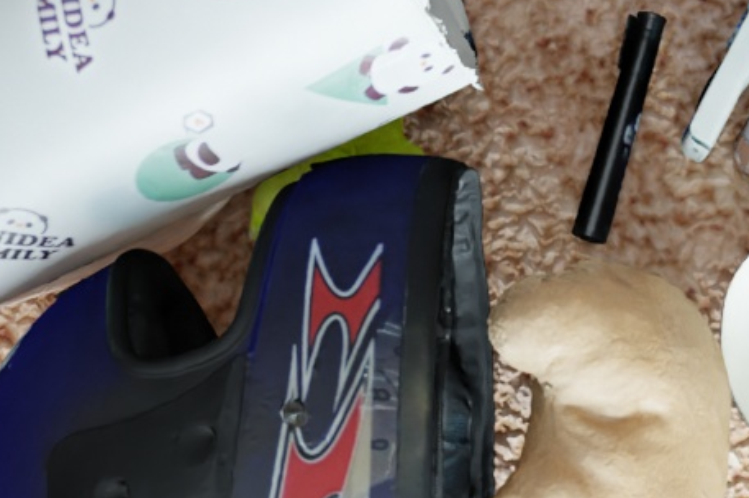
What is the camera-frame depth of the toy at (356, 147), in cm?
83.3
